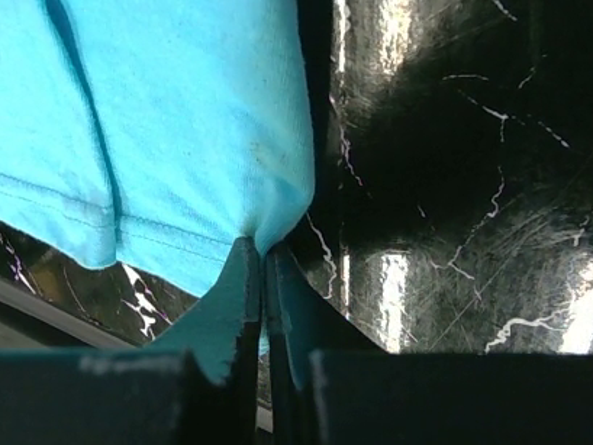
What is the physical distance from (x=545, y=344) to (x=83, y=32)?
128mm

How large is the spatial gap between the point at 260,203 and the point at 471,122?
2.09 inches

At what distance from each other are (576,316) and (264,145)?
7.3 centimetres

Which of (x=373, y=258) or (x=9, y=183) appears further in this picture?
(x=9, y=183)

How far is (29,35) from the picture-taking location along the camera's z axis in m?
0.141

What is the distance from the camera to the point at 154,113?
13.5 centimetres

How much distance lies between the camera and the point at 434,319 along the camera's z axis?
0.455ft

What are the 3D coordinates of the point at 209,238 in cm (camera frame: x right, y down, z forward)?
(-2.4, 0.4, 15.3)

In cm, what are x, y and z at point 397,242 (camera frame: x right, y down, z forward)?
(2.3, 0.4, 12.9)

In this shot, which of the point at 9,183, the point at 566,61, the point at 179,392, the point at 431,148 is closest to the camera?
the point at 179,392

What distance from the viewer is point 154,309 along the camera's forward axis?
0.208 meters

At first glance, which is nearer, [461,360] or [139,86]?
[461,360]

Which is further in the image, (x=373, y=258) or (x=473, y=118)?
(x=373, y=258)

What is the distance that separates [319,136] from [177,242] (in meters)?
0.059

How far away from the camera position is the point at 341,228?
13.5 cm

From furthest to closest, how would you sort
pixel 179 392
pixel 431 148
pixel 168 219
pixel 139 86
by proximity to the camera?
pixel 168 219 → pixel 139 86 → pixel 431 148 → pixel 179 392

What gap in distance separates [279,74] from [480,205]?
47 mm

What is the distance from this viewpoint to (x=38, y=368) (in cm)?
3.4

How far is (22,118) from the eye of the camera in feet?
0.538

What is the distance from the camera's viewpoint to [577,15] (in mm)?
83

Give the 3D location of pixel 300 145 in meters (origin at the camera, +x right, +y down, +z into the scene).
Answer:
(0.001, -0.016, 0.120)

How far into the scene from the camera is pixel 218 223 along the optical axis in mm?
148

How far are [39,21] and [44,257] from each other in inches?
4.77
